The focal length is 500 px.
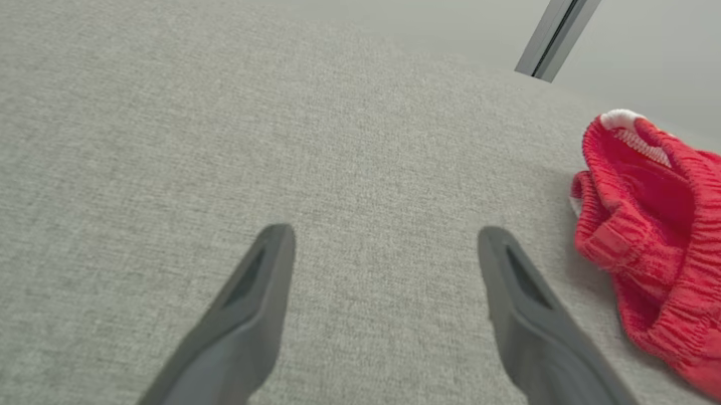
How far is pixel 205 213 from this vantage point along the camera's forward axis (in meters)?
0.19

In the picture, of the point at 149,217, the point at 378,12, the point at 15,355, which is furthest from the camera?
the point at 378,12

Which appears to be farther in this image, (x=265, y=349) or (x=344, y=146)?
(x=344, y=146)

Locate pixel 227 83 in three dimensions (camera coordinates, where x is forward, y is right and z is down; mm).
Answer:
(260, -67, -61)

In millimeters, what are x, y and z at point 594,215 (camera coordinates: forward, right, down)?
(206, 102, 5)

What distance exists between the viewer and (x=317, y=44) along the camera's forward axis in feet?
1.09

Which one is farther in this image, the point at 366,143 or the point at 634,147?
the point at 366,143

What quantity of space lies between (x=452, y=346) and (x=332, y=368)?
0.04m

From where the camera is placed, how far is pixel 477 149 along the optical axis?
275 mm

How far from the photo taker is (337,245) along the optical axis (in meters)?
0.19

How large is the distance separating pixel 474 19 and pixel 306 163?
547mm

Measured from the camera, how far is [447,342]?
17.3cm

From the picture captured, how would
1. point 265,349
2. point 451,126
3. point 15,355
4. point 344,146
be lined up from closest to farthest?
point 265,349 → point 15,355 → point 344,146 → point 451,126

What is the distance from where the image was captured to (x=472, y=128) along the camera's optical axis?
29.3 centimetres

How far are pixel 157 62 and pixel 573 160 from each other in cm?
24.2

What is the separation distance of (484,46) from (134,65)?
1.842 feet

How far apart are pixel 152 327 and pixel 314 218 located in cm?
7.2

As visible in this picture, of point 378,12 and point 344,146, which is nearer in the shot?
point 344,146

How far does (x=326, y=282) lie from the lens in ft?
0.59

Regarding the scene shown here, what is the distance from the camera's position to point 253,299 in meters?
0.08

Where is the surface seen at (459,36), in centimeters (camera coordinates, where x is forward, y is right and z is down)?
(69.9, 14.4, -24.0)

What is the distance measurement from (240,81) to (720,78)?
76.1 cm

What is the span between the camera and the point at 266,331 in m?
0.08
